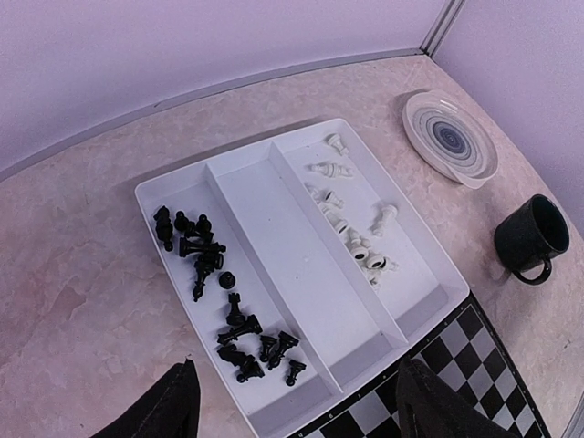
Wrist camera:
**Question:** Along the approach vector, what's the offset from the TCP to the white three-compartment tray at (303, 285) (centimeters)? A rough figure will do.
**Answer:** 19 cm

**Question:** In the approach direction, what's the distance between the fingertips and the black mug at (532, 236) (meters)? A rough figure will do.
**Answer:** 0.22 m

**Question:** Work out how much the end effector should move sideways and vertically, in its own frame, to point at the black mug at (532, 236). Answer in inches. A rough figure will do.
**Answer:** Right 12 in; down 3 in

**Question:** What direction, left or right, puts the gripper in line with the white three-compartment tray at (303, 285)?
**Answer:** Right

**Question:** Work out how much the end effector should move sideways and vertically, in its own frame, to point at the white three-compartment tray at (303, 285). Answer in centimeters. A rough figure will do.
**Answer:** Right 1 cm; down 11 cm

